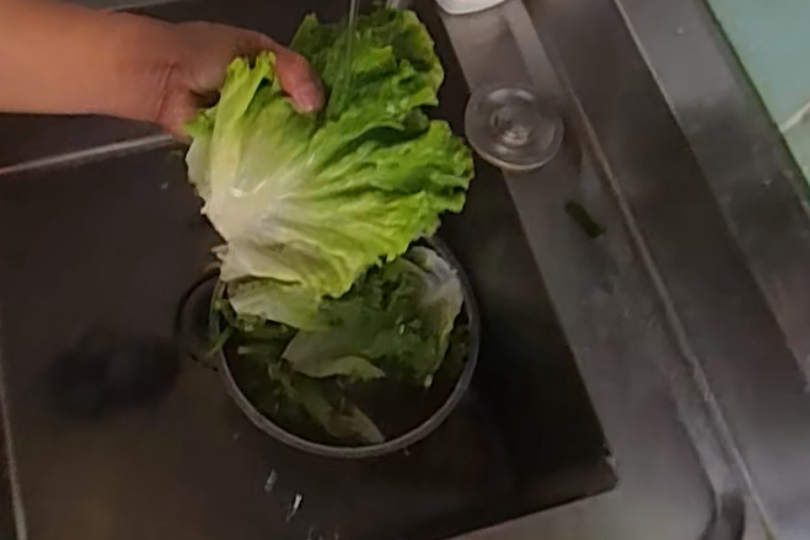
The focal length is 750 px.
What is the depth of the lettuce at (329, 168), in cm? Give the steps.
Edges: (203, 215), (443, 69)
Real size ≈ 17.4 cm
Size in the image = √((443 - 203)² + (215 - 69)²) = 281 px
Distance = focal length · real size / size in the image = 750 · 17.4 / 281 = 46.4 cm
